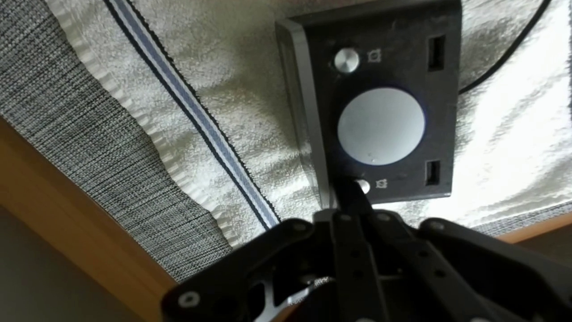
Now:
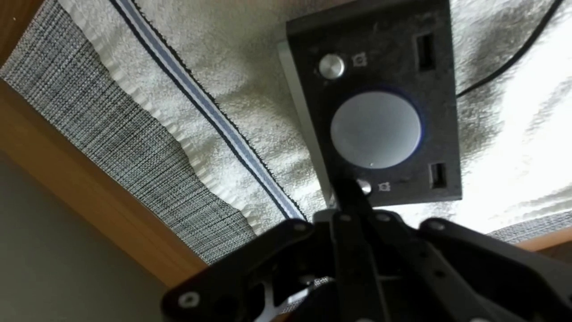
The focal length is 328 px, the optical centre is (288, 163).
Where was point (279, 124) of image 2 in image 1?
[263, 122]
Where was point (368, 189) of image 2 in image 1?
[367, 187]
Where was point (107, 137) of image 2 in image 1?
[62, 125]
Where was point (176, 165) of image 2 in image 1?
[142, 161]
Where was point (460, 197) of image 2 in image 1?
[449, 194]
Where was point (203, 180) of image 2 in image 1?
[175, 177]
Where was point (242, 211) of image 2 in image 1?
[212, 212]
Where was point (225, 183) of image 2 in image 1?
[198, 181]
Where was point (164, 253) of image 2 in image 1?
[116, 260]
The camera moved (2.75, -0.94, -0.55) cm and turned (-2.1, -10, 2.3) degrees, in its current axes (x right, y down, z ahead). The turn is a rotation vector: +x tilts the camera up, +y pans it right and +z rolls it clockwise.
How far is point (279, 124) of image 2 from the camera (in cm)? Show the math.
In image 1: (263, 122)
Lens distortion: small
With the camera's turn undone = (263, 122) rotated by (2.1, 10, -2.3) degrees = (319, 110)
Shift in x = 319 − 279 = 40 px
Pixels from centre = 319 − 288 = 31 px
Depth = (focal length × move right − pixels from centre × move ahead) / shift = (328 × 2.75 − 31 × (-0.55)) / 40 = (902 − (-17.05)) / 40 = 919.05 / 40 = 23.0 cm
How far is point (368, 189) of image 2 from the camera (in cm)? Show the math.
In image 1: (367, 187)
Lens distortion: small
With the camera's turn undone = (367, 187) rotated by (2.1, 10, -2.3) degrees = (431, 171)
Shift in x = 431 − 368 = 63 px
Pixels from centre = 431 − 288 = 143 px
Depth = (focal length × move right − pixels from centre × move ahead) / shift = (328 × 2.75 − 143 × (-0.55)) / 63 = (902 − (-78.65)) / 63 = 980.65 / 63 = 15.6 cm
